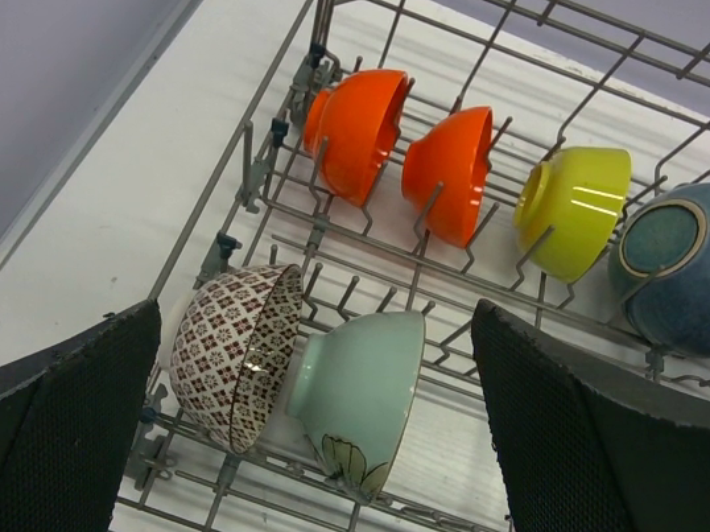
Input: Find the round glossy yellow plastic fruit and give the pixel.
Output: not found
Input: How much distance lies between the surface at (x=488, y=256) and the surface at (x=9, y=60), point to point? A rough figure will do.
Output: roughly 0.43 m
Input: Give a pixel on the pale green bowl, and its distance along the optical axis in m.
Output: (x=363, y=388), 0.28 m
Input: i need the depth for the surface at (x=74, y=114)
A rough figure will do.
Output: roughly 0.48 m
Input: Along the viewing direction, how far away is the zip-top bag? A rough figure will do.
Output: not in the image
